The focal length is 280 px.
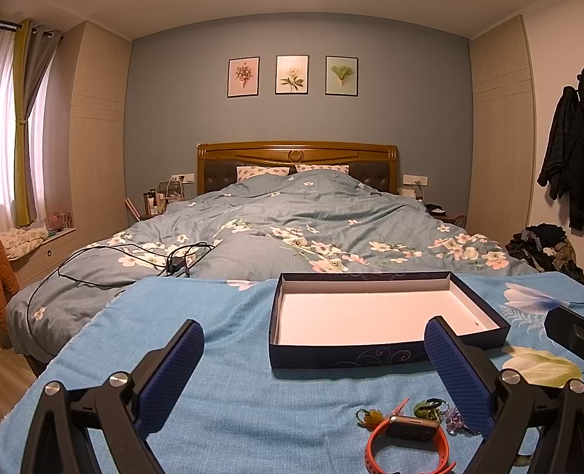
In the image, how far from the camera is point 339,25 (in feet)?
6.621

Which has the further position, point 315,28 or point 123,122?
point 123,122

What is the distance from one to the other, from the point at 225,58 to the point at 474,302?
2718mm

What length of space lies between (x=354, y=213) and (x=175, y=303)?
112.4 centimetres

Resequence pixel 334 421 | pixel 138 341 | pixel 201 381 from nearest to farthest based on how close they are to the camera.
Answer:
pixel 334 421 < pixel 201 381 < pixel 138 341

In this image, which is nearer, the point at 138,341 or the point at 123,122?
the point at 138,341

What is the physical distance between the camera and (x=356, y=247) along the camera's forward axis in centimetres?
101.6

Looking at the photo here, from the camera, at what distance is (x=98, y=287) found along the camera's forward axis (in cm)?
61.0

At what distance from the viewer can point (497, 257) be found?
2.451ft

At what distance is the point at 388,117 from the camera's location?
2.256m

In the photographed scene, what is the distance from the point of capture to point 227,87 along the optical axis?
7.383ft

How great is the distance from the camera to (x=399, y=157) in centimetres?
235.3

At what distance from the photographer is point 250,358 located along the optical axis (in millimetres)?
279

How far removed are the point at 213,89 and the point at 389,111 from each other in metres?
1.656

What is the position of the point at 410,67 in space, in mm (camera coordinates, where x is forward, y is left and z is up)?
(2091, -1092, 1636)

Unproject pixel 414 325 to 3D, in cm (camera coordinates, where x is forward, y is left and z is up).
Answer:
(33.1, -16.4, -11.9)

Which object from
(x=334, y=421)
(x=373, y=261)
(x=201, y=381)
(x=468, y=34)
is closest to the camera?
(x=334, y=421)

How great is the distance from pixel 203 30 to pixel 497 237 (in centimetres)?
341.8

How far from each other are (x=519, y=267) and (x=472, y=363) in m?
0.891

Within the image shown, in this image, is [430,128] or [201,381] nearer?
[201,381]

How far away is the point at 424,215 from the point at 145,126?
265.3 centimetres

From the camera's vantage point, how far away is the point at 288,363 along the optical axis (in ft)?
0.868

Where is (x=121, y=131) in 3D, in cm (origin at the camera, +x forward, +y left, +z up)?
(235.3, 181.8, 111.6)
